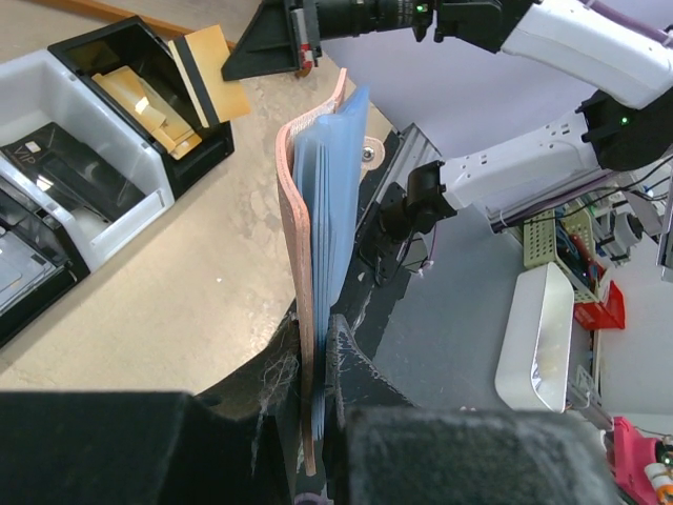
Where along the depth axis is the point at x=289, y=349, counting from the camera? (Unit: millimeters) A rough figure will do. 107
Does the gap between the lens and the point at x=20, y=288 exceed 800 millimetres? No
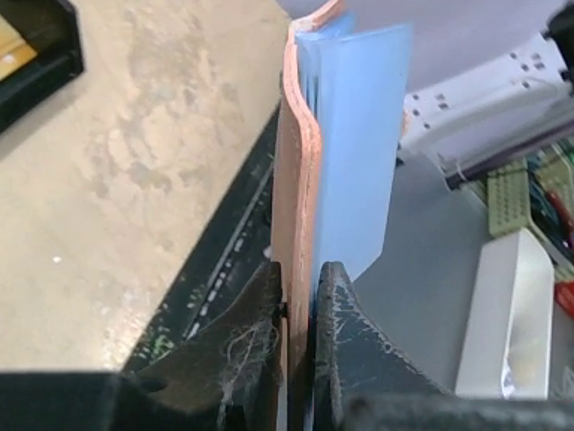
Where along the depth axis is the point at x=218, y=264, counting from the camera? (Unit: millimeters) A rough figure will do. 617
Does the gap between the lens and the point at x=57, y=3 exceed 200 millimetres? Yes
